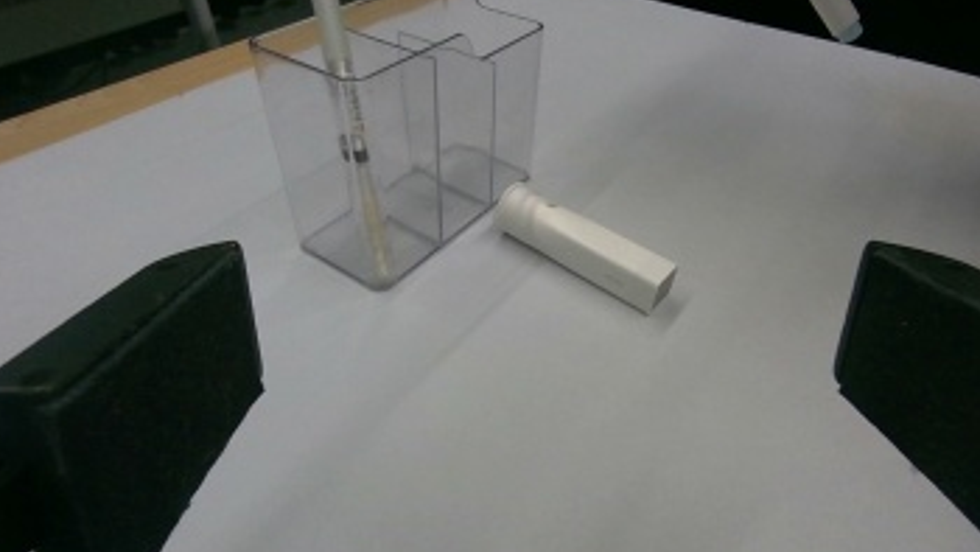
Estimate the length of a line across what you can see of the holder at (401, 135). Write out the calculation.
Real size ≈ 13.0 cm
Edges: (285, 175), (535, 86)
Size in the image = √((535 − 285)² + (175 − 86)²) = 265 px
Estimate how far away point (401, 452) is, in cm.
21.9
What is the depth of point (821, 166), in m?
0.369
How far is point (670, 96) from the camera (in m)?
0.433
